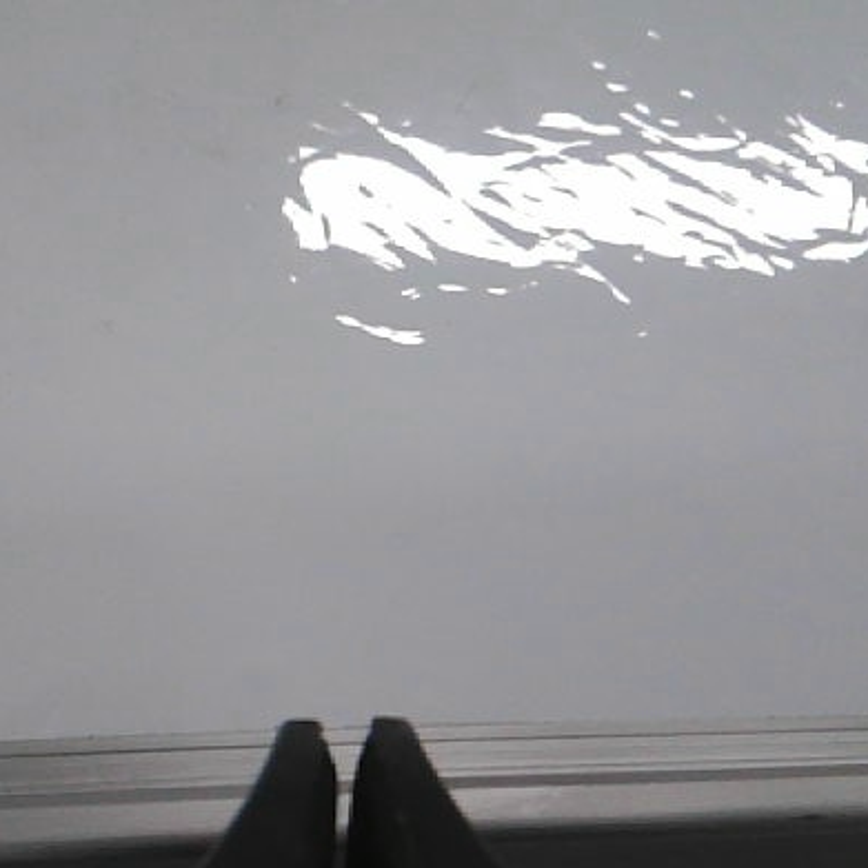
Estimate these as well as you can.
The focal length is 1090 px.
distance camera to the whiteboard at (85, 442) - 19.9 cm
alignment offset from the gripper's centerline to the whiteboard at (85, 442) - left by 4.6 cm / up by 1.0 cm
